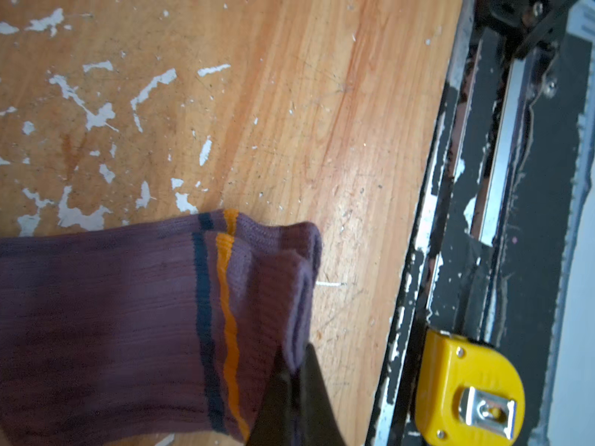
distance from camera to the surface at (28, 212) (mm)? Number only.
126
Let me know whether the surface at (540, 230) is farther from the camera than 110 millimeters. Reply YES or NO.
YES.
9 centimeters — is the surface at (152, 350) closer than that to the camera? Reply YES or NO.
NO.
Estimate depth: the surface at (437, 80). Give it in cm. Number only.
17.2
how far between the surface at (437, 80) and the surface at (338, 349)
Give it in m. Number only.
0.179
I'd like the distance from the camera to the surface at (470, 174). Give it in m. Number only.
0.179
